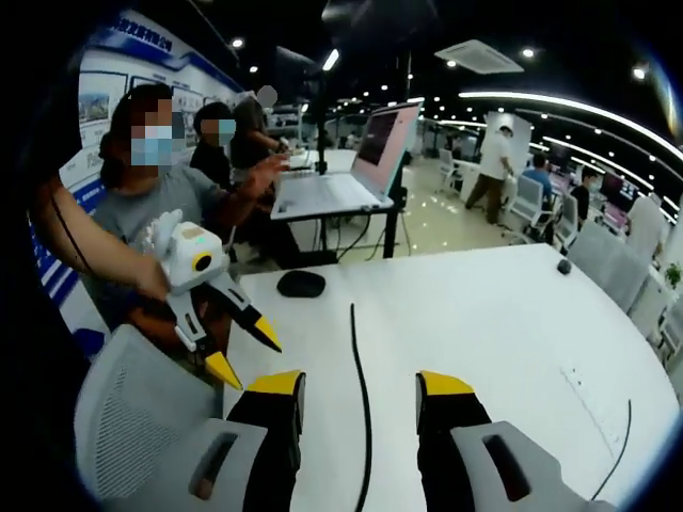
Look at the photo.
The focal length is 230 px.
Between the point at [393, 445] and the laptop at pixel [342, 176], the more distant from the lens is the laptop at pixel [342, 176].
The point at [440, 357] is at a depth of 33 centimetres.
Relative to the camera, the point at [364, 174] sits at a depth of 61 centimetres.
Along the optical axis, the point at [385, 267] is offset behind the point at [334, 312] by 13 centimetres.
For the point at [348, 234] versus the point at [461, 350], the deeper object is the point at [348, 234].
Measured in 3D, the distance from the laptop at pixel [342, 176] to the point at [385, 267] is 37 centimetres.
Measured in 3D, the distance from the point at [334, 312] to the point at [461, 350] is 24 centimetres.
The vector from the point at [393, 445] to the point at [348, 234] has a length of 207 centimetres.
